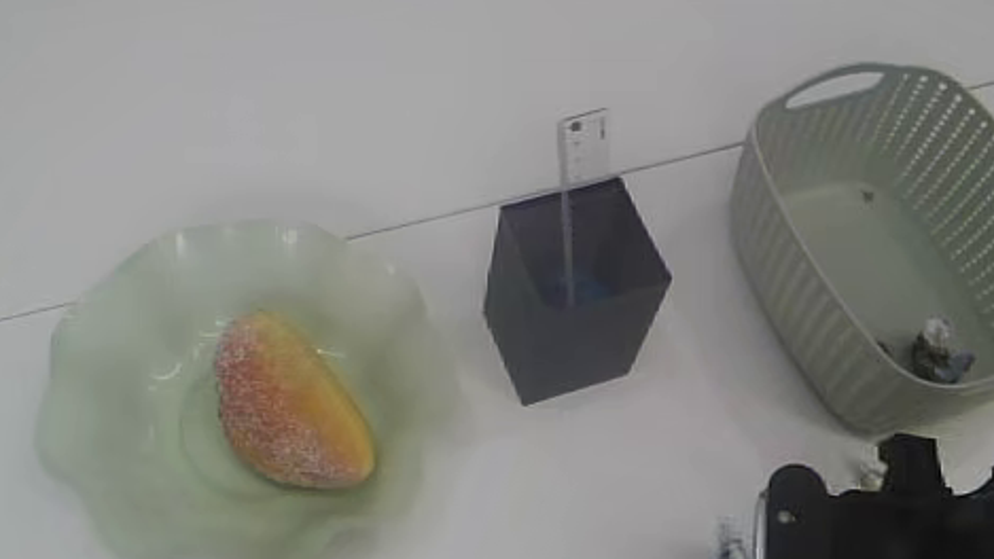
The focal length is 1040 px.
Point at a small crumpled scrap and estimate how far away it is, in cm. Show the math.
Position in the image: (937, 350)
Edges: (916, 336), (962, 373)
Span in the image = √((962 - 916)² + (373 - 336)²) = 59 px
Actual span ≈ 3.5 cm
Depth = focal length · actual span / span in the image = 1040 · 3.5 / 59 = 61.7 cm
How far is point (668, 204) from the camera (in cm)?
70.4
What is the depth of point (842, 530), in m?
0.439
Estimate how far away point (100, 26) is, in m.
0.746
